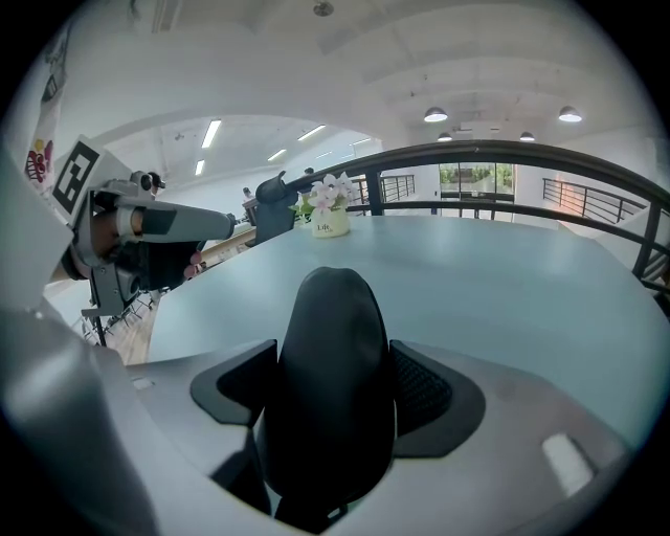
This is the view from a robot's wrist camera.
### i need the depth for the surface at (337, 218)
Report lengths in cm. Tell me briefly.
From the viewpoint of this photo, the surface at (337, 218) is 46.2 cm away.

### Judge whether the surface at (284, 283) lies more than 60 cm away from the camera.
nope

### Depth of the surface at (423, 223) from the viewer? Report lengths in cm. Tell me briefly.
The depth of the surface at (423, 223) is 44.9 cm.

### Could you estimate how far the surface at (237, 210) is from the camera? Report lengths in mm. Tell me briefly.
The distance between the lens and the surface at (237, 210) is 5367 mm.

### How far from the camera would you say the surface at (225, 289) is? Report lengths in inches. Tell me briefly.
The surface at (225, 289) lies at roughly 12.5 in from the camera.

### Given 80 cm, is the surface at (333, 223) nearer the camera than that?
yep

